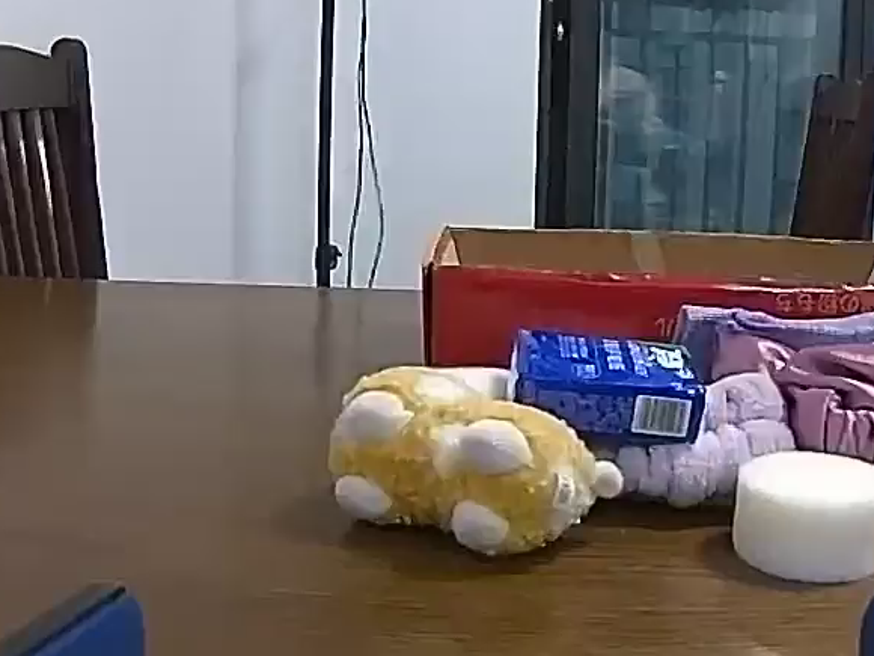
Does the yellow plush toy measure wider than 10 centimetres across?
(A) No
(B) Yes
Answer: A
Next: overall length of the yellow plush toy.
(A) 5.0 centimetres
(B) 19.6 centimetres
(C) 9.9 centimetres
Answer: C
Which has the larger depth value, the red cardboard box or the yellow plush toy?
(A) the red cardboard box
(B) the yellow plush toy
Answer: A
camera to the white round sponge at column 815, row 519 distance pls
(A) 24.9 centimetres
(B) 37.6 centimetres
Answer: B
